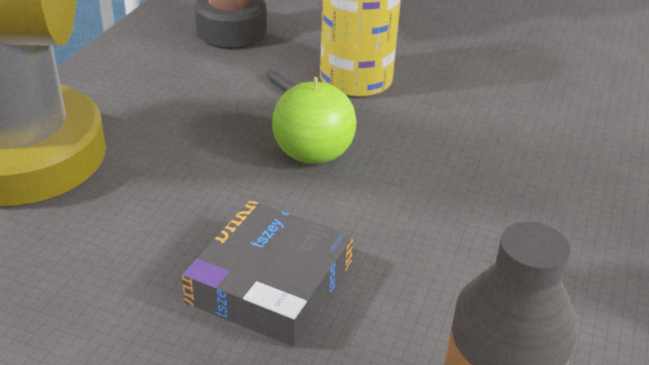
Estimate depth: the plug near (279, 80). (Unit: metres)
0.718 m

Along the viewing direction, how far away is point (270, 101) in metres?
0.707 m

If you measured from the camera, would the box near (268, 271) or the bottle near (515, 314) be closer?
The bottle

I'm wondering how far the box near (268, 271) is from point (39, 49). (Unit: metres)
0.224 m

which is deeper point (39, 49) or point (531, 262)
Point (39, 49)

